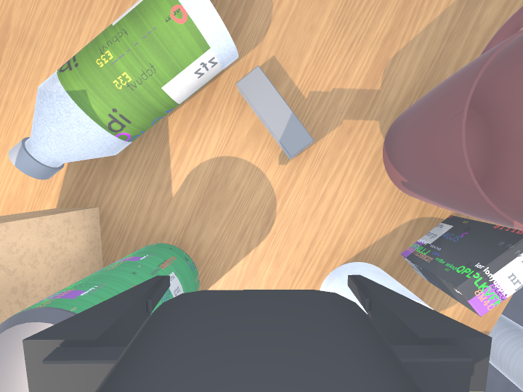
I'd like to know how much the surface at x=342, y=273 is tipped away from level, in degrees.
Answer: 88
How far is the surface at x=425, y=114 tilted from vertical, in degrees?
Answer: 3
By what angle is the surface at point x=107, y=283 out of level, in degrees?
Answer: 90
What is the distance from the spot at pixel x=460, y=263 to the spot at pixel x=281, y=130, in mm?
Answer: 146
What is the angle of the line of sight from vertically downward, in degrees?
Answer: 5
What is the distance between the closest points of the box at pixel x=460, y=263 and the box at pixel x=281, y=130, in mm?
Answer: 118
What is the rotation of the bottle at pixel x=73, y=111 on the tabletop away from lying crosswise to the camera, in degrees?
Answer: 36
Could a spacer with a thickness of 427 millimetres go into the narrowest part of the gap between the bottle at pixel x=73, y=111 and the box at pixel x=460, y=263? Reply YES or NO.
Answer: NO
